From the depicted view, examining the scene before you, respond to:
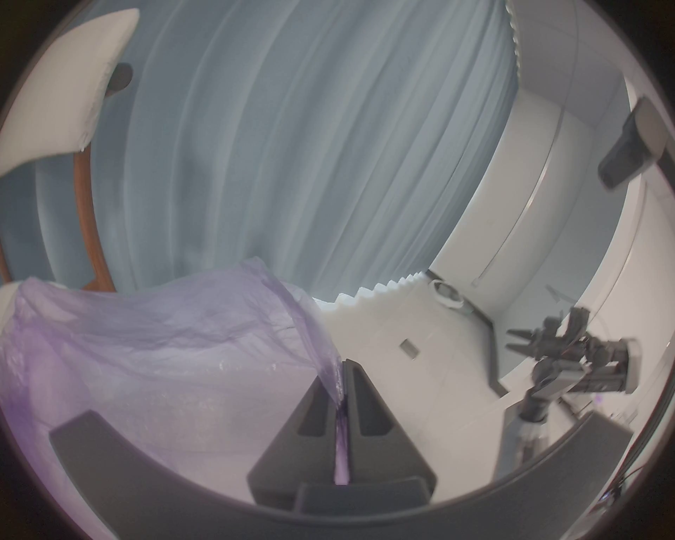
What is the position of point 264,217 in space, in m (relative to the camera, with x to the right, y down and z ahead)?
(-0.194, -0.142, 0.452)

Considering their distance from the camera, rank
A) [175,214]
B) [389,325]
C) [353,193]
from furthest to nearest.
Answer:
[389,325] → [353,193] → [175,214]

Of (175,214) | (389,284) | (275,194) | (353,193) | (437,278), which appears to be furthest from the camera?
(437,278)

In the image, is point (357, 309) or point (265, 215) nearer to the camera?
point (265, 215)

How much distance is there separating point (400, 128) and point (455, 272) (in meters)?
1.742

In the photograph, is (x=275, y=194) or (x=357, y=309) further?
(x=357, y=309)

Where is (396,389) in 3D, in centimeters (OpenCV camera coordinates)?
(26.7, 53.4, 70.9)

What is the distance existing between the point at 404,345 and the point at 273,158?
106.0 centimetres

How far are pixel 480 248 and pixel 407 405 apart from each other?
170.4cm

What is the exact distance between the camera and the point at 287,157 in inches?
15.02

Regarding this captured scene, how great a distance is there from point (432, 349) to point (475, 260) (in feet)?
3.985

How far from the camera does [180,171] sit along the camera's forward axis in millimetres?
249

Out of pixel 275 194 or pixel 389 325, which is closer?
pixel 275 194

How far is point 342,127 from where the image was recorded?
0.451 metres

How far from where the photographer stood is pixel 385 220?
842 millimetres

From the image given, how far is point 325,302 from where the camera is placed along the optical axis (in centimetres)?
102.4

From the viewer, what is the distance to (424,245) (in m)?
1.321

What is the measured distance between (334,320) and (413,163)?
2.777 ft

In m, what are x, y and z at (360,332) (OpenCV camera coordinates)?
(0.125, 0.330, 0.945)

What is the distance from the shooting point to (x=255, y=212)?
0.447 meters

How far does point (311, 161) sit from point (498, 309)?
2.224 meters

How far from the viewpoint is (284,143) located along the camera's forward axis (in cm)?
36.7

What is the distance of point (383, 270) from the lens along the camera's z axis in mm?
1182
